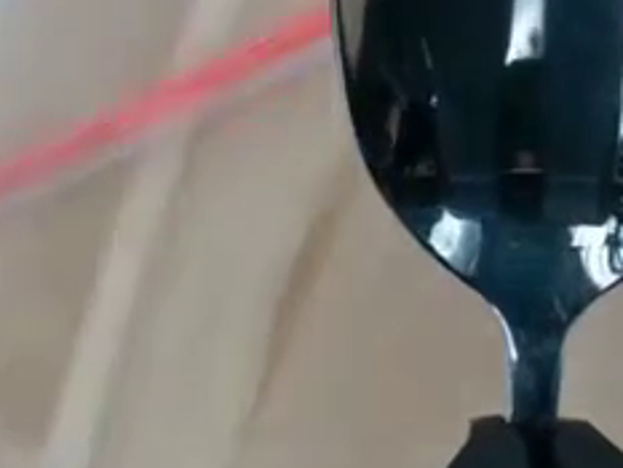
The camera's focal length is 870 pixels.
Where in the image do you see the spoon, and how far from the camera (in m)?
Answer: (552, 65), 0.091m
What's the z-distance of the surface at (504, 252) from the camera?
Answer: Depth: 0.094m.
